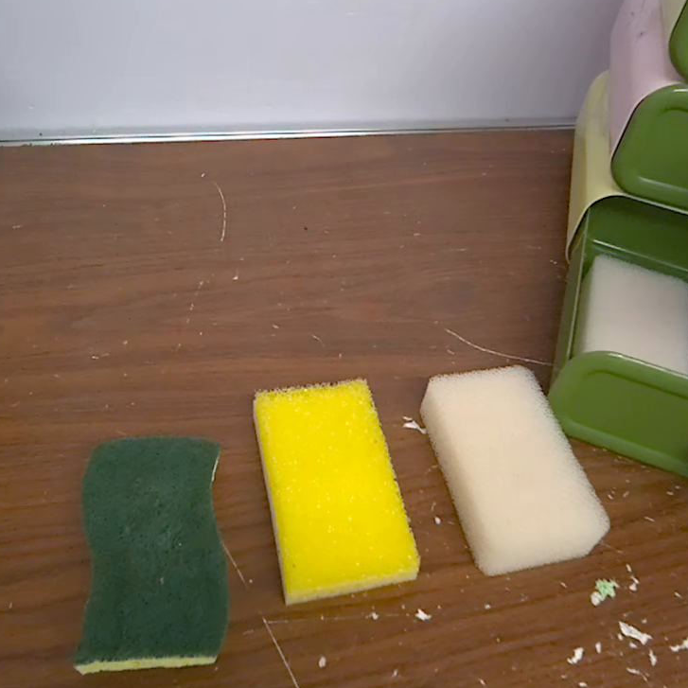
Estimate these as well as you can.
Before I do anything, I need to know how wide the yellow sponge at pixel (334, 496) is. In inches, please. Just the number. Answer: 2.7
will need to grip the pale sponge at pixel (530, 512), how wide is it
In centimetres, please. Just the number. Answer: 7.5
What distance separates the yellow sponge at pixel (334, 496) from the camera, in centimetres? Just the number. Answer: 34.1
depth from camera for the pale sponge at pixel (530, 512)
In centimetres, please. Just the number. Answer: 34.4
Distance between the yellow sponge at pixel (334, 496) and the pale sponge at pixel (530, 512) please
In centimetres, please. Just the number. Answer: 10.6
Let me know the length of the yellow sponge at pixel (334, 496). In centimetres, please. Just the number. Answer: 11.2
